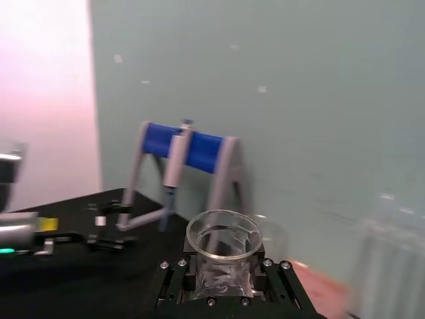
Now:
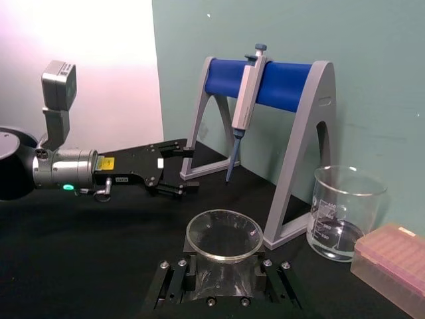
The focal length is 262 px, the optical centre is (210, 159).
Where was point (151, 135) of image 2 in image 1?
[87, 185]
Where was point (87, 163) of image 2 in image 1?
[28, 226]
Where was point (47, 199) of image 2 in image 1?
out of view
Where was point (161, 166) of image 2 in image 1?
[100, 223]
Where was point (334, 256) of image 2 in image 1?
hidden
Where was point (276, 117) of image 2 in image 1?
[204, 172]
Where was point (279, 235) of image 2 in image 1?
hidden
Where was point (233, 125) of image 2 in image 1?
[167, 184]
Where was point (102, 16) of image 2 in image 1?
[41, 72]
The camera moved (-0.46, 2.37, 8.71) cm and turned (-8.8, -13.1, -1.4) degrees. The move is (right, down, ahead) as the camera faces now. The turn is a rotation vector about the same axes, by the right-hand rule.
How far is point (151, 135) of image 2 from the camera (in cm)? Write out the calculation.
Same point in image 1: (87, 185)
Lens distortion: small
With the camera's turn undone = (87, 185) rotated by (8.8, 13.1, 1.4) degrees = (154, 142)
Disparity in y = 142 - 135 = 7 px, too small to triangulate
Depth ≈ 113.2 cm
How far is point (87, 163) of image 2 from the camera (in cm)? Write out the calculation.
Same point in image 1: (28, 226)
Lens distortion: small
With the camera's turn undone = (28, 226) rotated by (8.8, 13.1, 1.4) degrees = (108, 176)
Disparity in x = 108 - 87 = 21 px
Pixels from centre = 108 - 210 = -102 px
Depth = (focal length · move right - pixels from centre · move ahead) / disparity = (262 · (-0.46) - (-102) · 8.71) / 21 = (-120.52 - (-888.42)) / 21 = 767.9 / 21 = 36.6 cm
